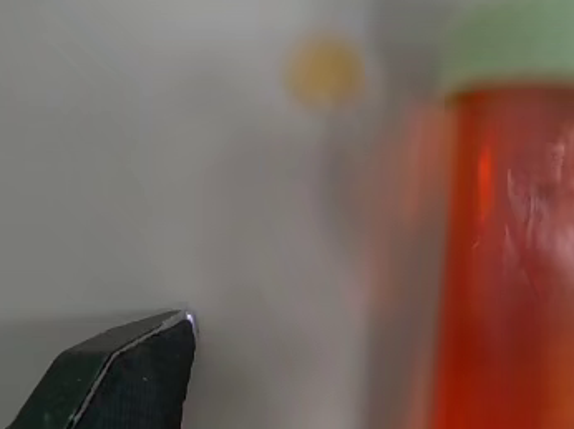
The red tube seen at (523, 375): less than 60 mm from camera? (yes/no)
No
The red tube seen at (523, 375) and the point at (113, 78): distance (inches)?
3.4 in
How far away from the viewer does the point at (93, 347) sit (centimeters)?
8.1 cm
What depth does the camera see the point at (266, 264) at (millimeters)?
123 mm
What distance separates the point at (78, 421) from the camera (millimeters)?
66 mm
